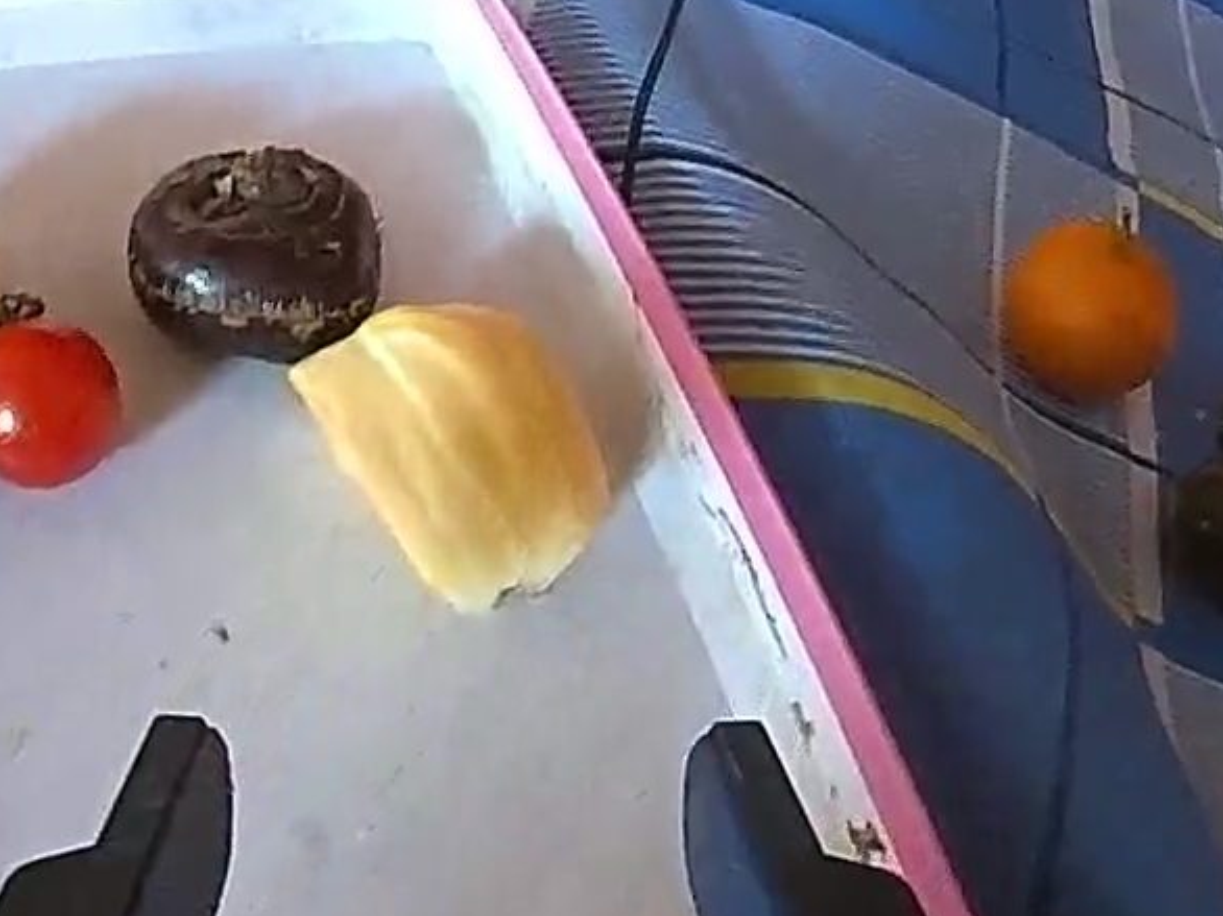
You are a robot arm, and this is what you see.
Coming at the red tomato at (40,399) from the side opposite the dark round fruit at (253,255): is that the right or left in the camera image?

Left

An arrow drawn on the photo from the dark round fruit at (253,255) to the red tomato at (40,399) points which way horizontally, left or right?

Left

